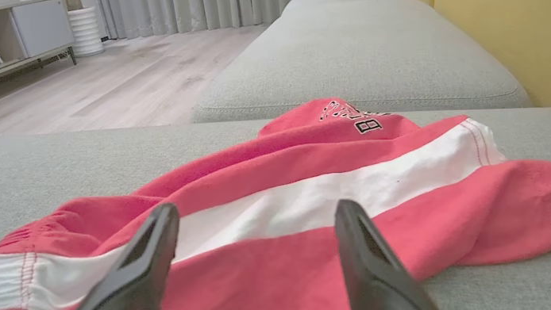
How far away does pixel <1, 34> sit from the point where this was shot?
249.5 cm
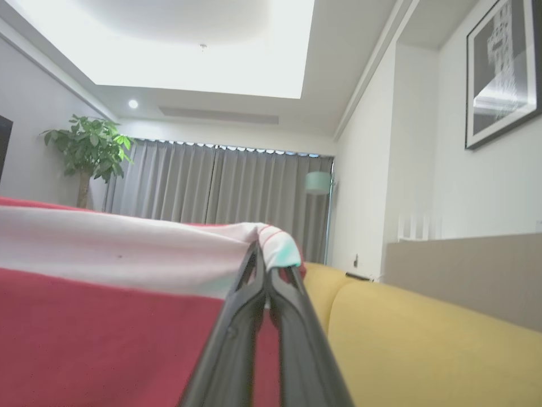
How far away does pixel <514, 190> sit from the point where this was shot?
109.5 cm
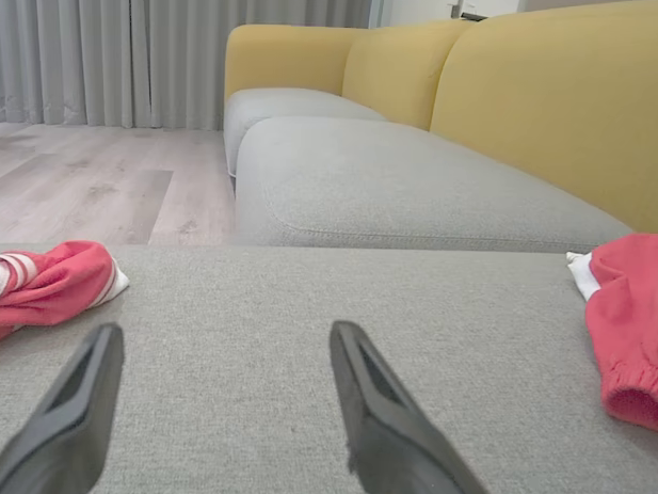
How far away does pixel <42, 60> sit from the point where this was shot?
339.3 cm
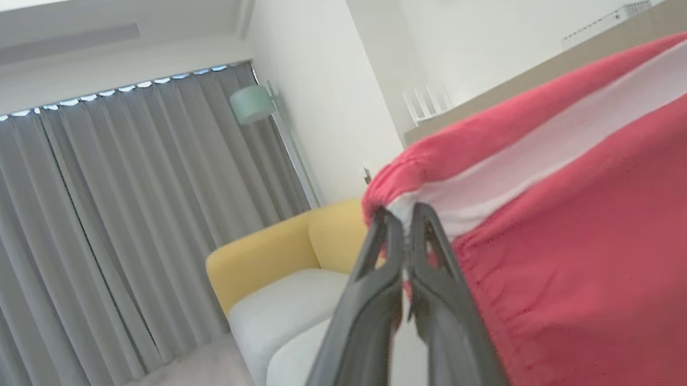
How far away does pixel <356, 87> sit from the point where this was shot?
209.7 cm
